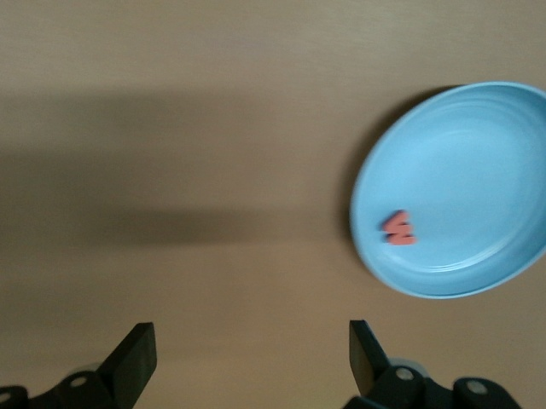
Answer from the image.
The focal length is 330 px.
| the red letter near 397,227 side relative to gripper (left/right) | right |
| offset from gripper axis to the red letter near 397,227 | right: 12.5 cm and up: 2.4 cm |
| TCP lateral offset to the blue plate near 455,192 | right: 17.6 cm |
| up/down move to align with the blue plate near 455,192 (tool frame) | up: 5.6 cm |
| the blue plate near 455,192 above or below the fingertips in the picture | above |
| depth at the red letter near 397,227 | 30.1 cm |
